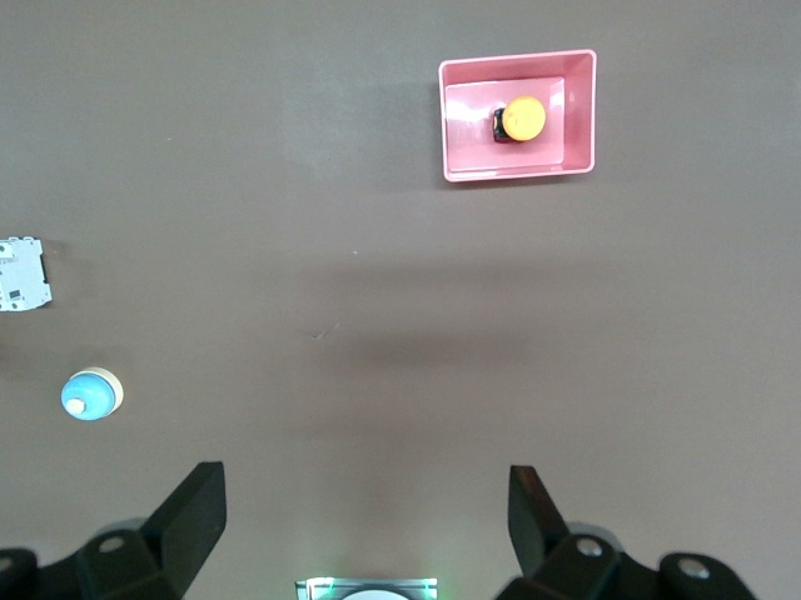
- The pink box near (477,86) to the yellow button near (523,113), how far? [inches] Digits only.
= 3.7
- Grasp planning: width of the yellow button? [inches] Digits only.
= 1.5
